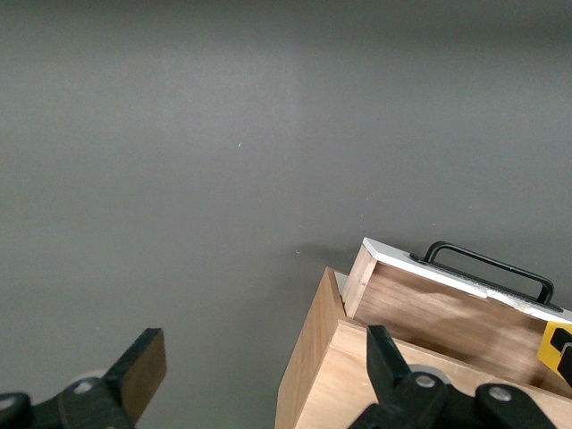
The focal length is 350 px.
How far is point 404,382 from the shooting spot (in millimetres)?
107

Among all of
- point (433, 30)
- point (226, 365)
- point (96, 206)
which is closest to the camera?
point (433, 30)

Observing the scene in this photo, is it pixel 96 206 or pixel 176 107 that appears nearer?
pixel 176 107

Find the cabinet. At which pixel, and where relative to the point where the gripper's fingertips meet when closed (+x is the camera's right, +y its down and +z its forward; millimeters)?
(357, 376), offset (92, 125, 243)

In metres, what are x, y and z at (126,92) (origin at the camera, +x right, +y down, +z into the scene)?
(-0.262, -0.203, 0.556)

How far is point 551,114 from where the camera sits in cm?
54.0

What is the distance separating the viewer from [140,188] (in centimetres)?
58.5

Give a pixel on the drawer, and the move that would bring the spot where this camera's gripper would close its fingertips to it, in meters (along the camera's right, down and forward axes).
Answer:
(447, 308), offset (0.229, 0.062, 0.310)

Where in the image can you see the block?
(545, 355)

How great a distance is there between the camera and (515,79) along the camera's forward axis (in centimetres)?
53.2

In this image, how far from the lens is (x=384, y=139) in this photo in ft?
1.826

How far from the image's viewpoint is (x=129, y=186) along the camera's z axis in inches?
23.06

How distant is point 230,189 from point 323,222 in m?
0.167

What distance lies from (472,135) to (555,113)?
0.129 metres

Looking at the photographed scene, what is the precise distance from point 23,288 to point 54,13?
47.2cm

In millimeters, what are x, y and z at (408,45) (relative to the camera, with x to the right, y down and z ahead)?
(184, -266, 528)

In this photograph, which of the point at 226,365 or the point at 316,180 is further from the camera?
the point at 226,365

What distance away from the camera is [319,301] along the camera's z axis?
1.817 ft

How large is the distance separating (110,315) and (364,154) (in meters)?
0.538

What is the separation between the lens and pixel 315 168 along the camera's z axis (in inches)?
22.41
